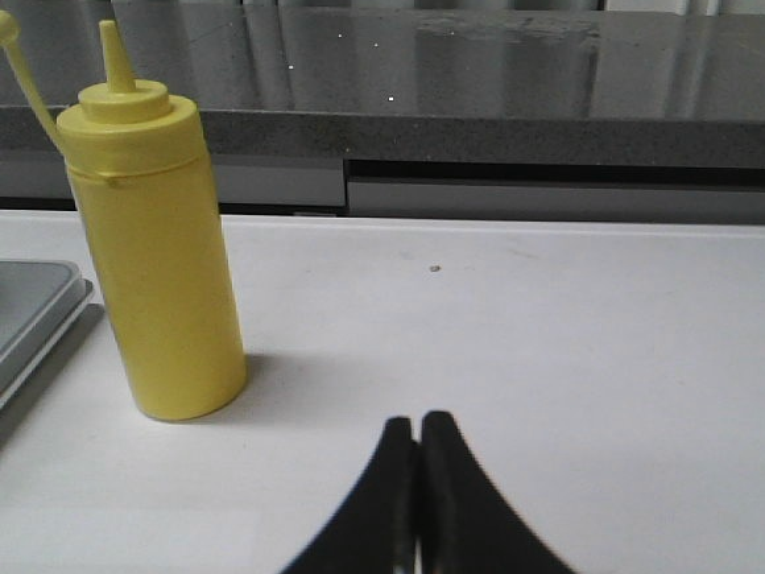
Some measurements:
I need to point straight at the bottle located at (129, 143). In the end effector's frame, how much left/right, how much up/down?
Left by 0.126 m; up by 0.031 m

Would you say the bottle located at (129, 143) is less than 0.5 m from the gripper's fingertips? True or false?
True

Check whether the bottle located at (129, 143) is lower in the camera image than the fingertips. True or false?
False

